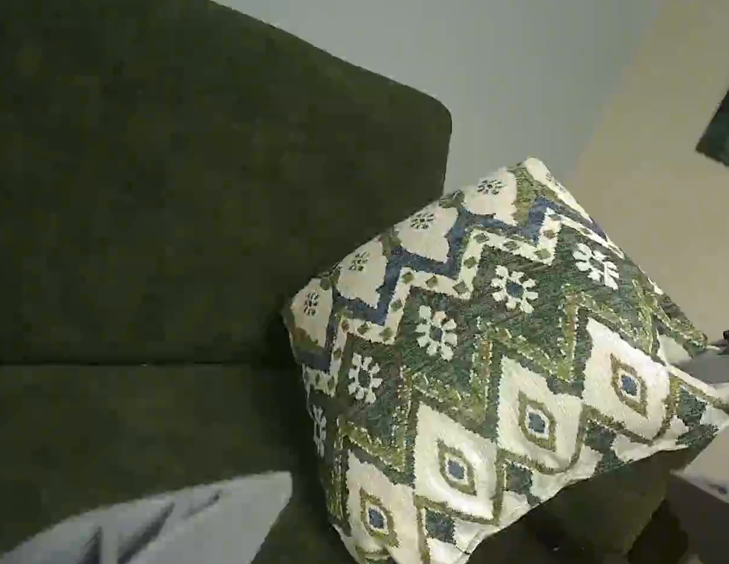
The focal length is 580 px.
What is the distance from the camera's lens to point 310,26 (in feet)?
3.72

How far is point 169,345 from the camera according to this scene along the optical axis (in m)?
0.72

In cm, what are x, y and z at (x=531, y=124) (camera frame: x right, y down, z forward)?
(46.6, -45.7, 161.2)

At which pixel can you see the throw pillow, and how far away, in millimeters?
(491, 385), 506 millimeters

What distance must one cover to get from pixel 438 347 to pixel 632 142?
1.49 m

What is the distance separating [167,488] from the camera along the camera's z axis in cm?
53.6

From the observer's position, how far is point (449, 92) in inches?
54.91

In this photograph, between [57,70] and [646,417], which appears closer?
[646,417]

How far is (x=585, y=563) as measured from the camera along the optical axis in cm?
61.8

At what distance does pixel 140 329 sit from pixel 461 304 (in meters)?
0.39

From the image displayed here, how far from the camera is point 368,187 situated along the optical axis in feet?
2.85

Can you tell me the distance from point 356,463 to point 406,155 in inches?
21.17

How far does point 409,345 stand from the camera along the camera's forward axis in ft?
1.82

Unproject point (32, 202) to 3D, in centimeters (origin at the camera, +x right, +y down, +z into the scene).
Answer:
(-33.5, -8.1, 59.9)

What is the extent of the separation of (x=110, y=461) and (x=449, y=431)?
31.5 centimetres

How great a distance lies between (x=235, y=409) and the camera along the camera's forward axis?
0.69m

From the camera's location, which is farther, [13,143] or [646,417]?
[13,143]
